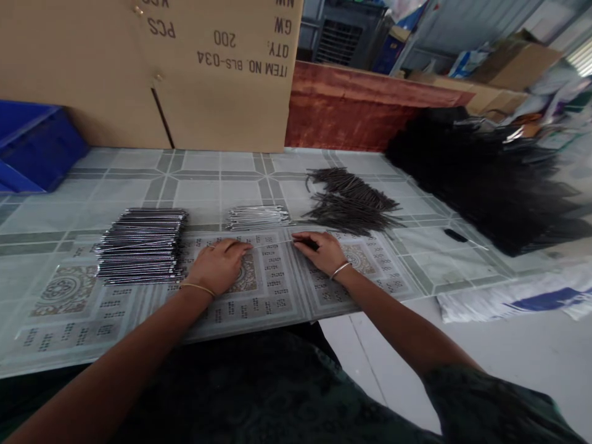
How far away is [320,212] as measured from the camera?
52.0 centimetres

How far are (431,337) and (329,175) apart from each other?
1.753 feet

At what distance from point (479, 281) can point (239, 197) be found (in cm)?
64.8

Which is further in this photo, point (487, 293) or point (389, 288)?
point (487, 293)

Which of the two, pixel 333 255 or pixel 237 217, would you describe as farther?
pixel 237 217

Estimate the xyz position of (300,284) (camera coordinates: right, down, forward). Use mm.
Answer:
(8, 158, 368)

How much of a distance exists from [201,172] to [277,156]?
26.9 centimetres

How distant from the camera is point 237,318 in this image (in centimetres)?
30.9

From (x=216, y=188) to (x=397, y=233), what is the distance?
50.7 centimetres

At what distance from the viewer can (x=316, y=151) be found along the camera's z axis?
76.0 cm

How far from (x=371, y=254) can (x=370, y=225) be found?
112 millimetres

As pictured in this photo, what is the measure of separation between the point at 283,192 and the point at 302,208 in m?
0.091

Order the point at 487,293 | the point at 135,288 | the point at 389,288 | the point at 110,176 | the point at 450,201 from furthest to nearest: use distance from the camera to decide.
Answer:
the point at 487,293
the point at 450,201
the point at 110,176
the point at 389,288
the point at 135,288

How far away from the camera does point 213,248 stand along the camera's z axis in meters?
0.335

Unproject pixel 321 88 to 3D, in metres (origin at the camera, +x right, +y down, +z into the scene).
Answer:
(0.074, -0.513, 0.579)

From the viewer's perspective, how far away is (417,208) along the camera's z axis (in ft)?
2.081

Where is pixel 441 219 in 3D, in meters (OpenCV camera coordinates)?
(0.457, -0.010, 0.618)

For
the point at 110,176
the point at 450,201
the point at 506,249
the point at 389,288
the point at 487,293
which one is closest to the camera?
the point at 389,288

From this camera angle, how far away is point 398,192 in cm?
67.6

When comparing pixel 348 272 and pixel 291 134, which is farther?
pixel 291 134

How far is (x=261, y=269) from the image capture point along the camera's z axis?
378 mm

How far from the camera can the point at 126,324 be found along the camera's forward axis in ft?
0.913

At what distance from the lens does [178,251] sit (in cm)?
36.6
